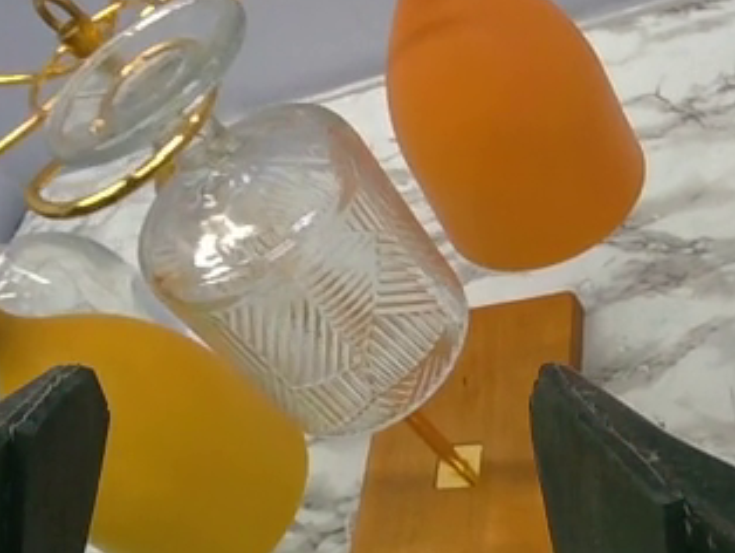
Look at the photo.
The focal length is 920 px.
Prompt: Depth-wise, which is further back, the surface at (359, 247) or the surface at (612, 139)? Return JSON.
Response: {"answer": "surface at (612, 139)"}

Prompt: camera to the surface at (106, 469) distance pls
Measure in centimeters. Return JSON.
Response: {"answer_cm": 28.0}

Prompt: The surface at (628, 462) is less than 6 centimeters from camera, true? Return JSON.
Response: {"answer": false}

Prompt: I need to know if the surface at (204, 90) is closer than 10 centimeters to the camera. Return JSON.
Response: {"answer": false}

